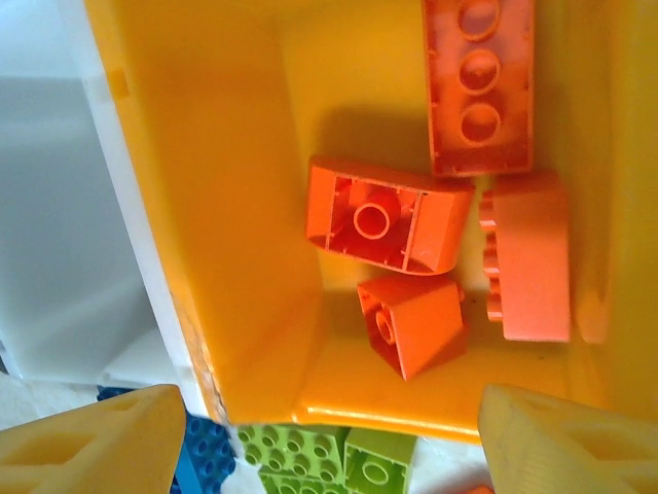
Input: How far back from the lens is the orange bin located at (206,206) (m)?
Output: The depth is 0.12 metres.
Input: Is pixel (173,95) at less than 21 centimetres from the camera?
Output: yes
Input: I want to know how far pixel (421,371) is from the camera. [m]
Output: The camera is 0.16 metres from pixel (421,371).
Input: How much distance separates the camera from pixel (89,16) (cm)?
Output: Depth: 10 centimetres.
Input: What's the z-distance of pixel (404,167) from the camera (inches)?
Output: Close to 6 inches.
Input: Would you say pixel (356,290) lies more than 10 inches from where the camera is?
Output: no
